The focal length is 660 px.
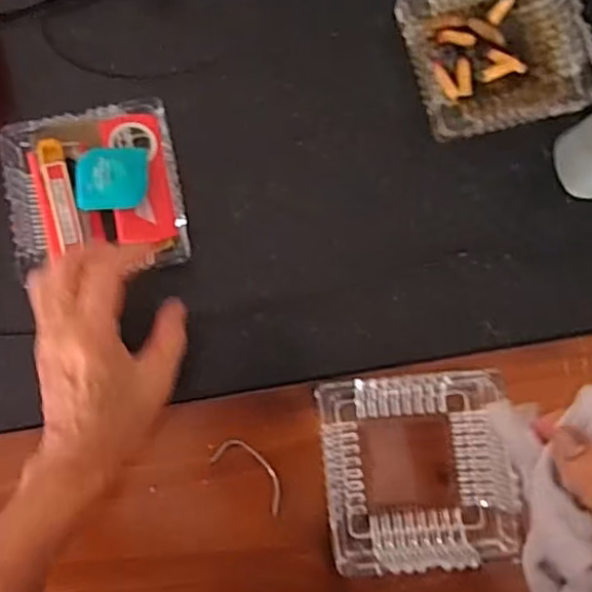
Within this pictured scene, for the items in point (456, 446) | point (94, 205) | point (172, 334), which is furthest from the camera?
point (456, 446)

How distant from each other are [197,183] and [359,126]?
0.130m

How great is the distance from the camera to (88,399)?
33.8 centimetres

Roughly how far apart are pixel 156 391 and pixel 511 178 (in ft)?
1.017

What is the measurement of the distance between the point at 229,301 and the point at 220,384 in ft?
0.199

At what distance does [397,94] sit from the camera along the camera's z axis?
1.661ft

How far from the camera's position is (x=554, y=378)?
483 millimetres

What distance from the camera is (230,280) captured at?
19.21 inches

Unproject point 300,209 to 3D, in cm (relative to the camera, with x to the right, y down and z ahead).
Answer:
(0.1, -6.5, 49.6)

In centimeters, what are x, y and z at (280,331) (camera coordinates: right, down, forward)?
(-1.3, 2.5, 48.8)

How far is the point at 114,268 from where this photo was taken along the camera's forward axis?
1.156ft

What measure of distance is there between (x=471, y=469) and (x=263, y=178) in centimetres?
25.1

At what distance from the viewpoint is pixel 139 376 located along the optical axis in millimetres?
354

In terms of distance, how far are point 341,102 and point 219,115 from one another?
9.3 cm

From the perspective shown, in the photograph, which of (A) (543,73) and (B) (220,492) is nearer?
(B) (220,492)

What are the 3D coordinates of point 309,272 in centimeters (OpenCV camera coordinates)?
(0.8, -1.8, 49.4)

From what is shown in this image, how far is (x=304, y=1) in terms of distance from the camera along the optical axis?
1.678ft

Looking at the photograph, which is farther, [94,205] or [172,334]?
[94,205]

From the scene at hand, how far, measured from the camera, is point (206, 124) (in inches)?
19.38

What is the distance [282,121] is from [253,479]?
0.262 m

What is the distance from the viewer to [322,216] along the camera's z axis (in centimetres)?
49.7

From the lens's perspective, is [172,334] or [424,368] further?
[424,368]

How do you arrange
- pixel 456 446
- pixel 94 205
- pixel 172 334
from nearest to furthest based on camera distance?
pixel 172 334 < pixel 94 205 < pixel 456 446
